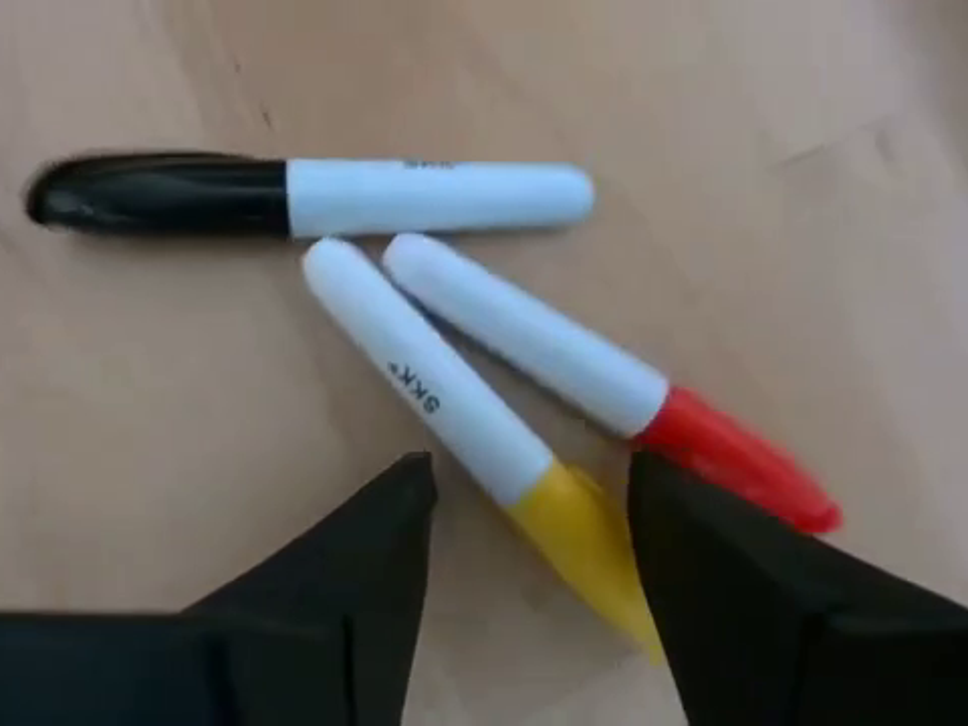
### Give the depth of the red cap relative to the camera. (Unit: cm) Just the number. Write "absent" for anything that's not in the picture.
10.6

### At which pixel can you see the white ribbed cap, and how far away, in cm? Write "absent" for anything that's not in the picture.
absent

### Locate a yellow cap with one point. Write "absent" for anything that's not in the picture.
(x=585, y=541)

